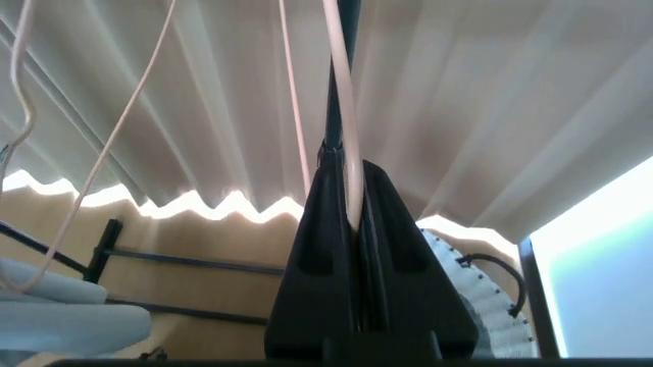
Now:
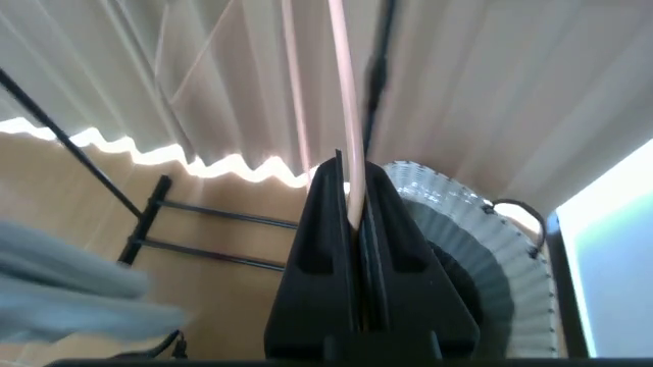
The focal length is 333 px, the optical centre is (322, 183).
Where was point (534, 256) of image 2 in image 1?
[513, 314]
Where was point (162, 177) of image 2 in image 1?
[110, 221]
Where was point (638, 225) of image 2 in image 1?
[611, 260]
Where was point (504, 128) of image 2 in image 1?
[476, 161]
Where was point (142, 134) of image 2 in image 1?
[80, 175]
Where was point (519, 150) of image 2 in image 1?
[492, 181]
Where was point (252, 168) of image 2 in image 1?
[211, 206]
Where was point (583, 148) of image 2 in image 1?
[555, 179]
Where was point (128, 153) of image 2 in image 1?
[70, 194]
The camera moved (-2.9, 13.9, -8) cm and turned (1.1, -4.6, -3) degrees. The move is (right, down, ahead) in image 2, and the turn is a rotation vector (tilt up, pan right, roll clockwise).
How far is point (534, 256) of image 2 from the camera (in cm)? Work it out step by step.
Same point in image 1: (513, 314)
Lens distortion: small
Corrected for the turn = (513, 314) rotated by (-1.1, 4.6, 3) degrees = (544, 340)
Shift in y = 340 − 256 = 84 px
Pixels from centre = 340 − 183 = 157 px
Depth = (focal length × move down − pixels from centre × move ahead) ÷ shift = (333 × 13.9 − 157 × (-8)) ÷ 84 = (4628.7 − (-1256)) ÷ 84 = 5884.7 ÷ 84 = 70.1 cm
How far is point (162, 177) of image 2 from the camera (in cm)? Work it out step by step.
Same point in image 1: (110, 221)
Lens distortion: small
Corrected for the turn = (110, 221) rotated by (-1.1, 4.6, 3) degrees = (144, 216)
Shift in y = 216 − 177 = 39 px
Pixels from centre = 216 − 183 = 33 px
Depth = (focal length × move down − pixels from centre × move ahead) ÷ shift = (333 × 13.9 − 33 × (-8)) ÷ 39 = (4628.7 − (-264)) ÷ 39 = 4892.7 ÷ 39 = 125.5 cm
